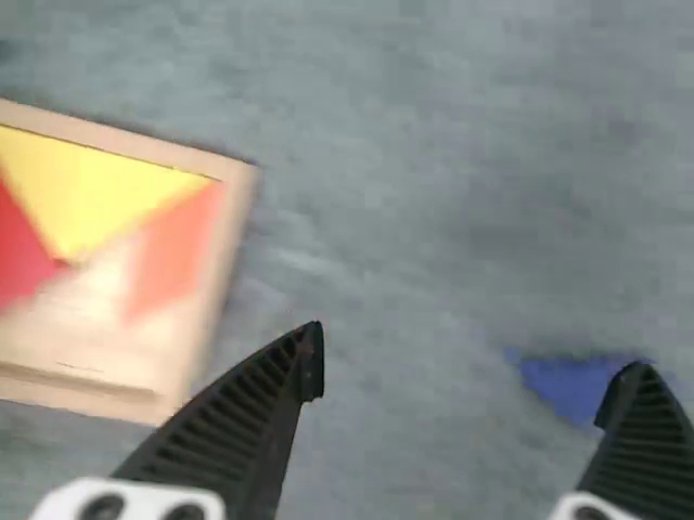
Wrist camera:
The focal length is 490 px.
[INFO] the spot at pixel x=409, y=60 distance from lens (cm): 22
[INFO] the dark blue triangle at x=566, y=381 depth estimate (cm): 23
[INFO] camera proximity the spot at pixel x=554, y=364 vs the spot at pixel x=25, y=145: spot at pixel x=25, y=145
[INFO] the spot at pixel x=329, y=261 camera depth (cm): 22
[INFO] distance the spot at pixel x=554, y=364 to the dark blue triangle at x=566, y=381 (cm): 1
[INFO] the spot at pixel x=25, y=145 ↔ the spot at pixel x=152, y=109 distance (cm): 5
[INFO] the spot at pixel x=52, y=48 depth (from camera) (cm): 21
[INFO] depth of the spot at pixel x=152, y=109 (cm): 21
